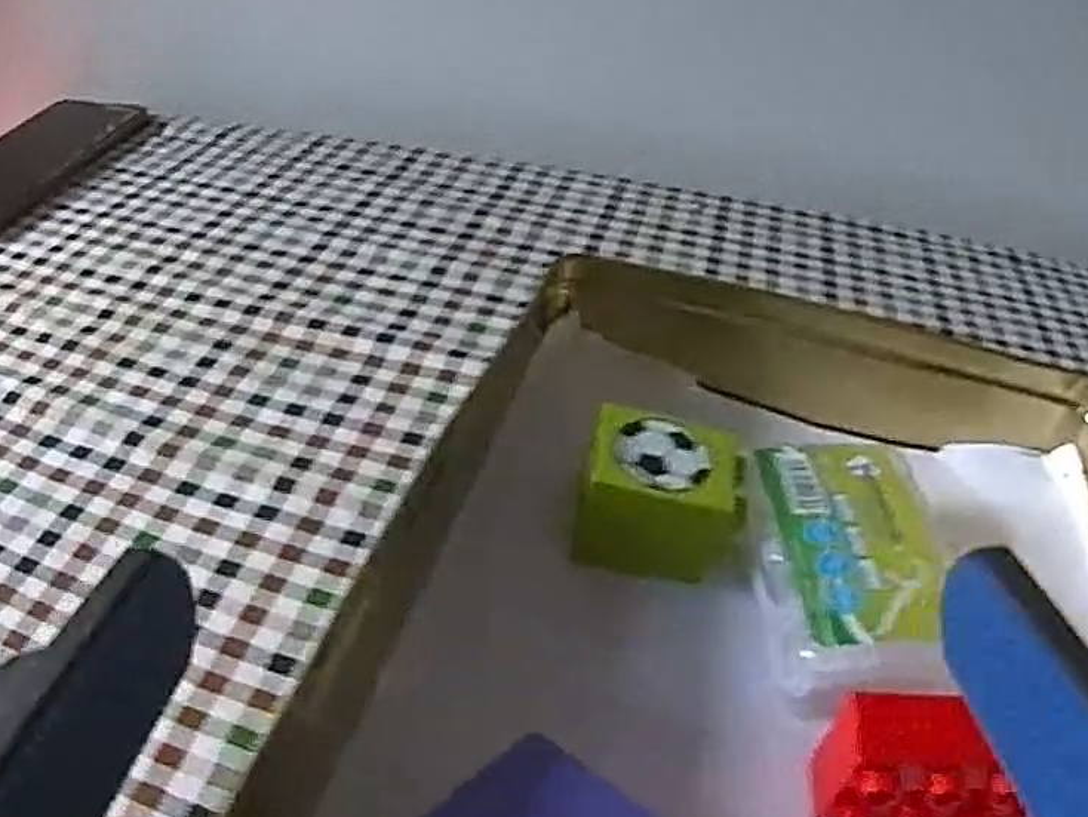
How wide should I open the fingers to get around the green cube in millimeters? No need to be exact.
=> 41
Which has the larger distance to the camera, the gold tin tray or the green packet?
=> gold tin tray
